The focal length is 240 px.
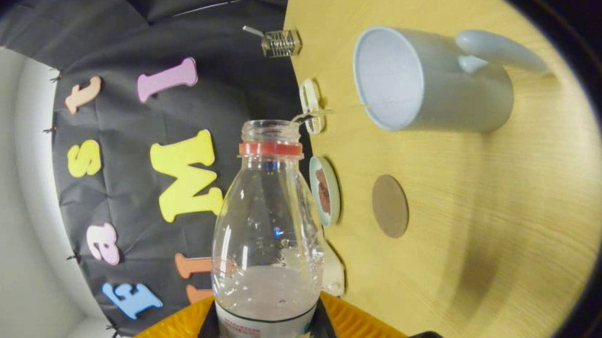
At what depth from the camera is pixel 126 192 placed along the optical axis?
0.833 m

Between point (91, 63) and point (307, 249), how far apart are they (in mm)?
1519

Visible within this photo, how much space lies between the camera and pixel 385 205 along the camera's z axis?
36.8 centimetres

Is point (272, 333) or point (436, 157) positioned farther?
point (436, 157)

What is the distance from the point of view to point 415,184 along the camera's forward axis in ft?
0.919

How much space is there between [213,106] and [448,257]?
0.876 m

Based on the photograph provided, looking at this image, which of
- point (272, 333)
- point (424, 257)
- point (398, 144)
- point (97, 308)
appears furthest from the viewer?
point (97, 308)

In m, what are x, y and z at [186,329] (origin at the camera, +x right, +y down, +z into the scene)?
(-0.049, 0.082, 0.073)

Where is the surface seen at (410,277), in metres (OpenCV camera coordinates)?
(0.163, 0.165, 0.276)

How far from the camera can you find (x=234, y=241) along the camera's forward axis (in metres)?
0.090

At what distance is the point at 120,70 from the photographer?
2.657 ft

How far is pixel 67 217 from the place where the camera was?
817 millimetres

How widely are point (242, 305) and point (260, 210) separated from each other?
5.0cm

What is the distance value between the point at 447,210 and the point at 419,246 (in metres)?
0.080

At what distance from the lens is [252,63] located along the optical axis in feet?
2.714

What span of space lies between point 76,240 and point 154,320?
2.318ft

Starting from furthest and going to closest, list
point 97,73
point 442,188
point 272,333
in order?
point 97,73
point 442,188
point 272,333

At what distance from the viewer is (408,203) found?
29.7 centimetres

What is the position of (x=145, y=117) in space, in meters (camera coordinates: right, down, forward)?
(-0.637, -0.279, 0.827)

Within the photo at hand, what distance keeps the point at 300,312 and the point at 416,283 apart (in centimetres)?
25.2

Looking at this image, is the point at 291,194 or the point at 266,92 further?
the point at 266,92

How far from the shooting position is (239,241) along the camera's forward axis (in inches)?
3.53
